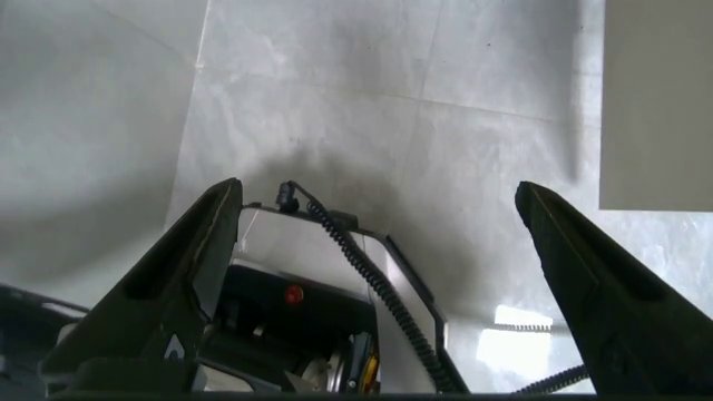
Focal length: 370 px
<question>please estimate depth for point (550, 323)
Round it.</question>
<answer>73 cm, roughly.</answer>
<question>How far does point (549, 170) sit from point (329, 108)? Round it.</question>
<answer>They're about 48 cm apart.</answer>
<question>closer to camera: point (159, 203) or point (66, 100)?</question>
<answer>The closer one is point (66, 100).</answer>
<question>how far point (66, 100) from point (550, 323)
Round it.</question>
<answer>101 cm or so.</answer>
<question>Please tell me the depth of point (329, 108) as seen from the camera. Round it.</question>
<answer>I'd estimate 84 cm.</answer>
